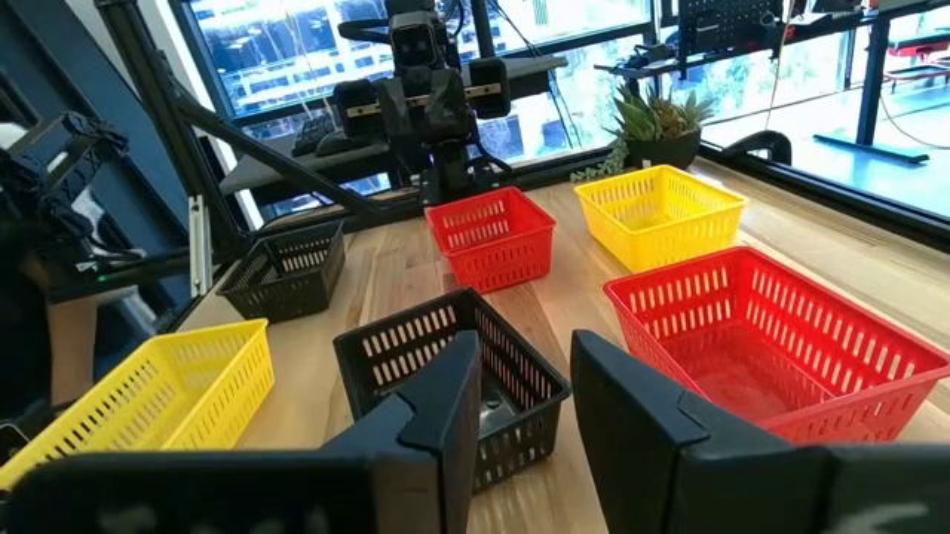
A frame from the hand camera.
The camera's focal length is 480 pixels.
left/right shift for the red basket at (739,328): right 17.8 centimetres
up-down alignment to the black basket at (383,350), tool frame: down 12.3 centimetres
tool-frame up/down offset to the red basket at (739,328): down 10.8 centimetres
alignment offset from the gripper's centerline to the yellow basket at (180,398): left 26.0 centimetres and down 18.4 centimetres
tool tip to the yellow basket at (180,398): 39.6 centimetres
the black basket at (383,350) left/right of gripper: left
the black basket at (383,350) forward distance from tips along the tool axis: 21.1 centimetres
